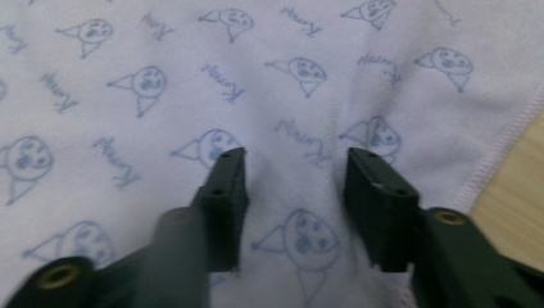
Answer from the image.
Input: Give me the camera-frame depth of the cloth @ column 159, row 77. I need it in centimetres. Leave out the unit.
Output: 14.6
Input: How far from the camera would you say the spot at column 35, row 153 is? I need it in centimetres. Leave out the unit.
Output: 12.2
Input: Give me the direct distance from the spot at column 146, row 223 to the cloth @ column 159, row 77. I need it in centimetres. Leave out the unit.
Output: 7.8
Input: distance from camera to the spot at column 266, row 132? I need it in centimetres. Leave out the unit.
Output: 12.8
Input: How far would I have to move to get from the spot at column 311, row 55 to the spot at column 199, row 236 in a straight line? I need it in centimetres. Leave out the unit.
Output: 11.7
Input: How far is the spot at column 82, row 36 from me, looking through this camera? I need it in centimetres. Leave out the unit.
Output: 16.3
